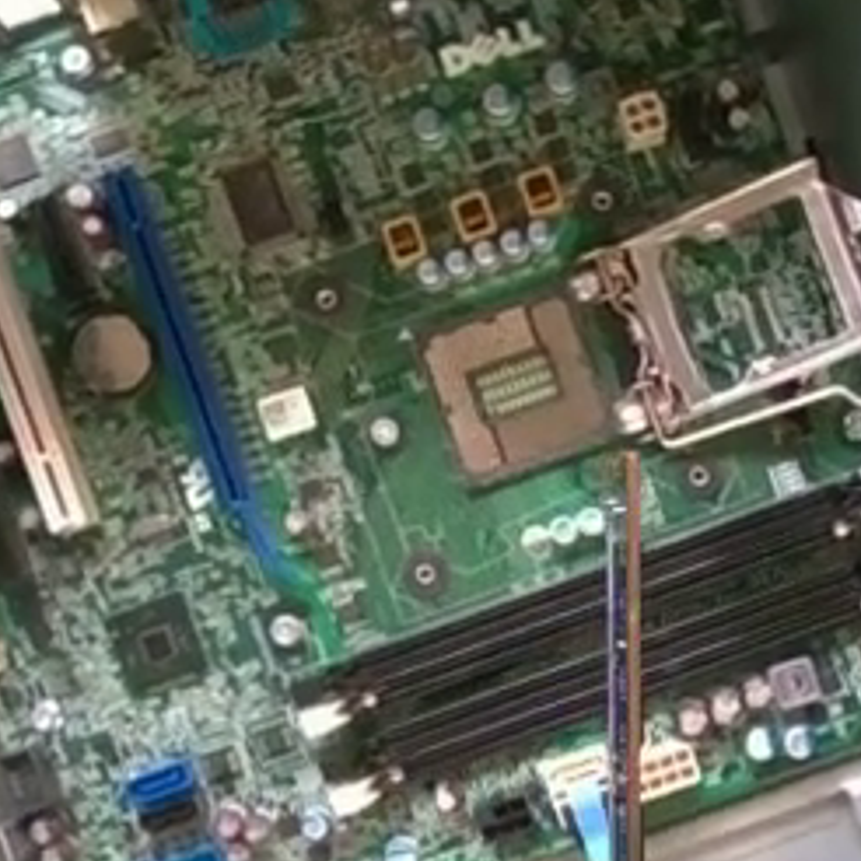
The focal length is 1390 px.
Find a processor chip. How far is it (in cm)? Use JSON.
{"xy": [516, 383], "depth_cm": 35.4}
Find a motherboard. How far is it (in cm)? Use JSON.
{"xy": [260, 323], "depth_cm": 35.5}
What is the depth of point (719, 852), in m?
0.38
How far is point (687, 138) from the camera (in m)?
0.35
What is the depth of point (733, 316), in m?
0.35
